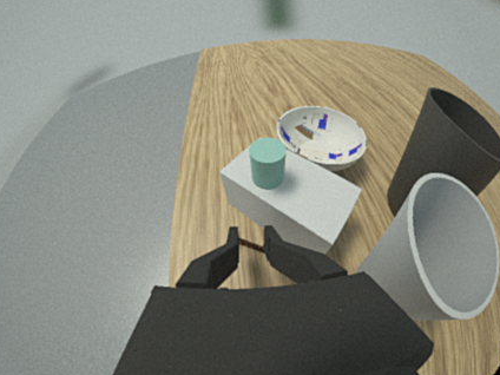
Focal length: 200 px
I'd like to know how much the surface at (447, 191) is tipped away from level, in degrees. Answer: 83°
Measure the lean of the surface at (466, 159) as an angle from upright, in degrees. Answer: 1°
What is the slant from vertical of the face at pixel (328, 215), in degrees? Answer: 90°
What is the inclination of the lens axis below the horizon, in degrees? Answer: 53°
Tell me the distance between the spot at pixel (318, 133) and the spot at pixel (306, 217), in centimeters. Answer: 14.7 centimeters
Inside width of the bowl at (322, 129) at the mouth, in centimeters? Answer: 9.5 centimeters
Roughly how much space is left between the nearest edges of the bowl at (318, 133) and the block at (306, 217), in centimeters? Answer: 1.0 centimeters
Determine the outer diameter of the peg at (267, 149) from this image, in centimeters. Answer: 2.4 centimeters
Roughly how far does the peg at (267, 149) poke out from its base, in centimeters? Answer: 2.8 centimeters
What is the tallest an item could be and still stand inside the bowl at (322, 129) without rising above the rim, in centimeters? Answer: 3.3 centimeters
